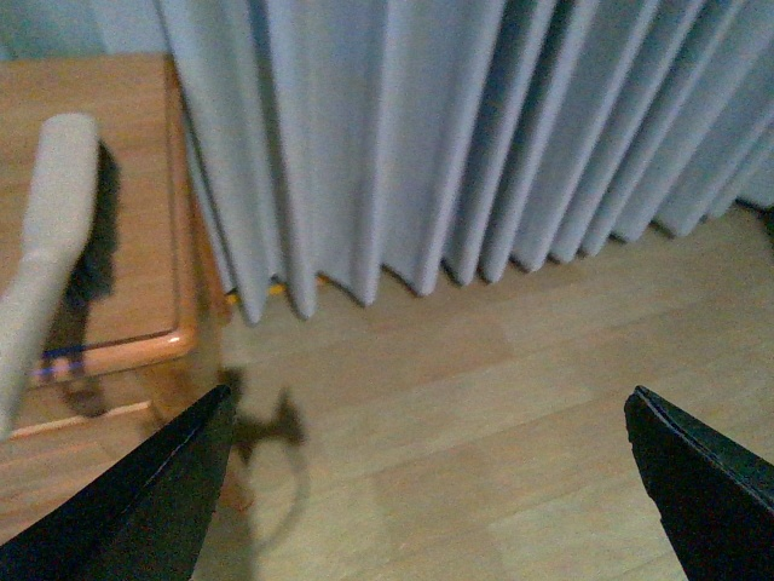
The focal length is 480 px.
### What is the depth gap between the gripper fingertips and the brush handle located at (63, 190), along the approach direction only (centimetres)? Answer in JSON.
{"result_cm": 24.3}

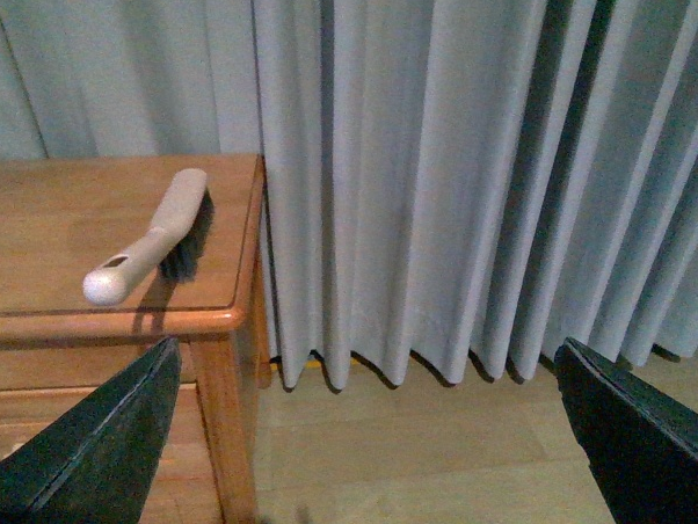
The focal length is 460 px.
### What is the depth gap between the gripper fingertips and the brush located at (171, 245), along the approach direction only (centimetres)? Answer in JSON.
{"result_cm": 27.3}

